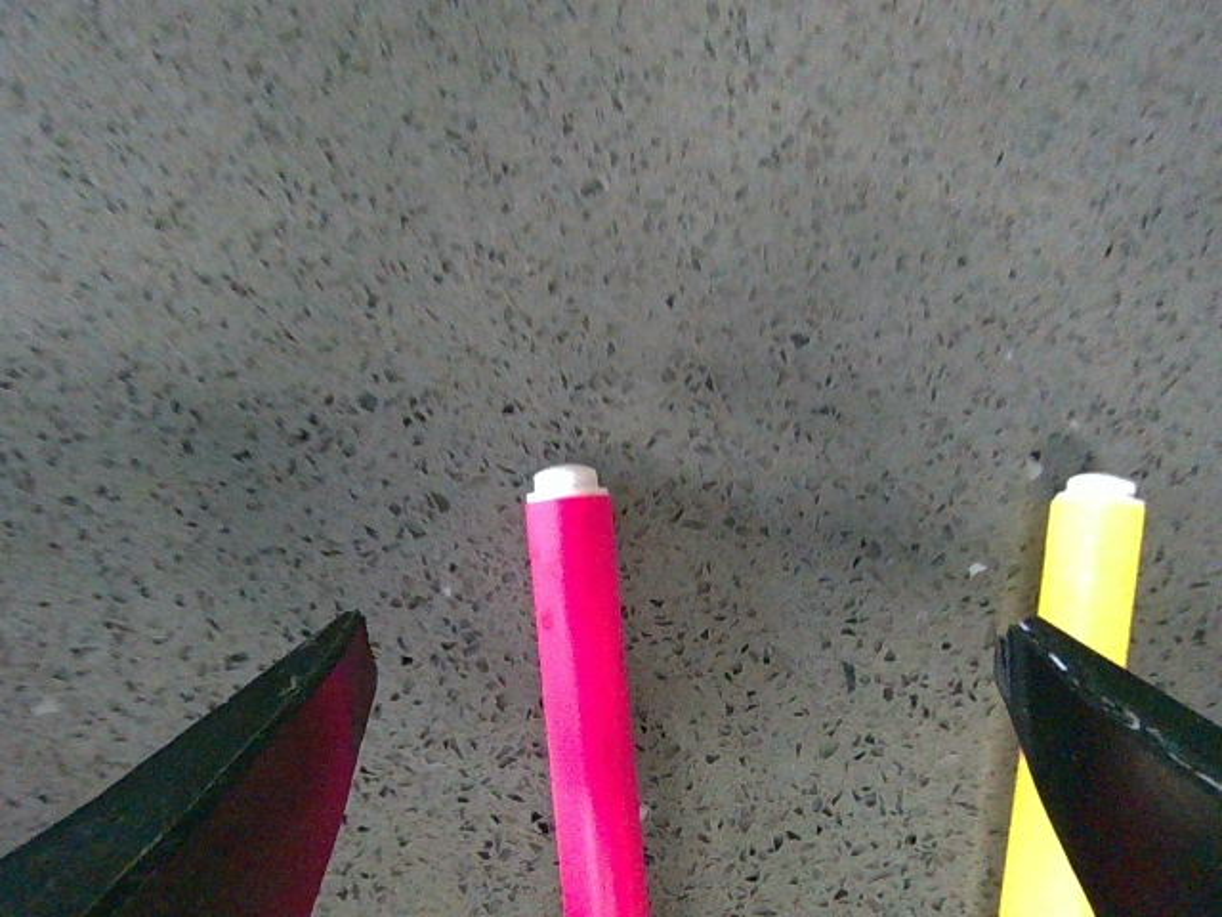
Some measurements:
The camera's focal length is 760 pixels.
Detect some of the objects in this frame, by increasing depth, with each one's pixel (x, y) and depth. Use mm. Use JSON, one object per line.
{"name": "pink marker", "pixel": [568, 514], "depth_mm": 124}
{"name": "yellow marker", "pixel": [1096, 522], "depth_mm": 132}

